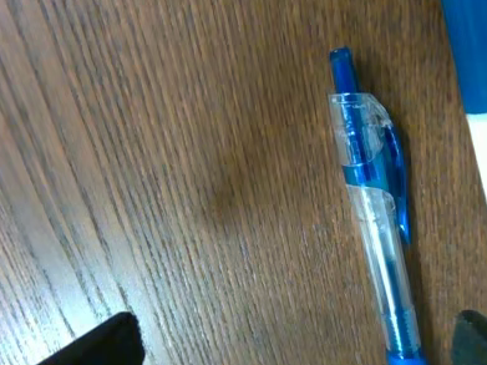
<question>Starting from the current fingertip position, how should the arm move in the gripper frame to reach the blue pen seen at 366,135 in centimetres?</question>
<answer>1.7 cm to the right; 4.0 cm up; 2.6 cm forward</answer>
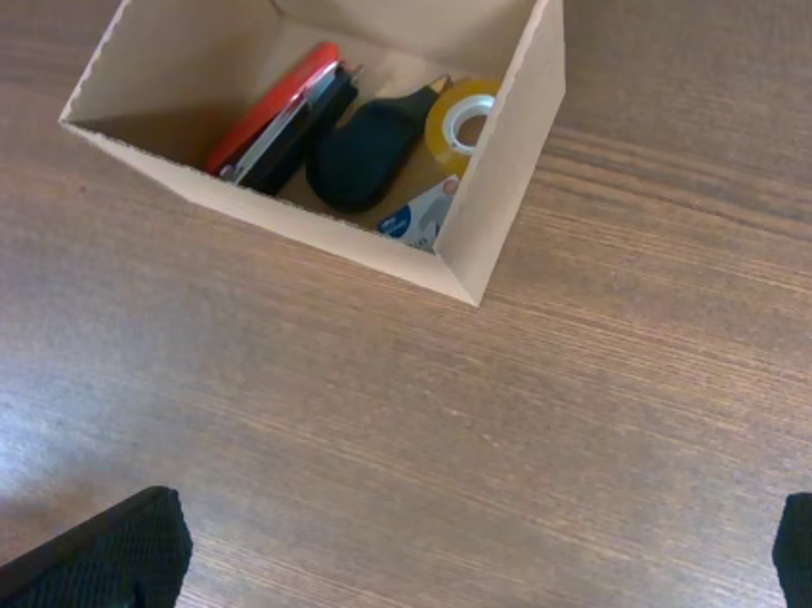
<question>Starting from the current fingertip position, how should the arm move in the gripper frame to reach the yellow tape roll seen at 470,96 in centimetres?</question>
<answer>0.9 cm to the left; 2.7 cm up; 28.4 cm forward</answer>
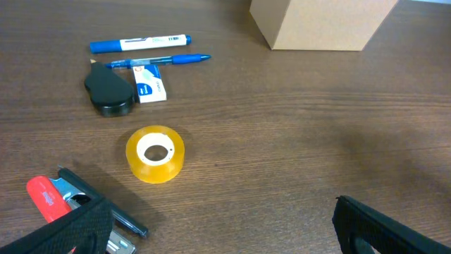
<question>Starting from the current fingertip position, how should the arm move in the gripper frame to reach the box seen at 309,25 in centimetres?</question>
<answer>13.2 cm to the right; 5.9 cm up; 32.7 cm forward</answer>
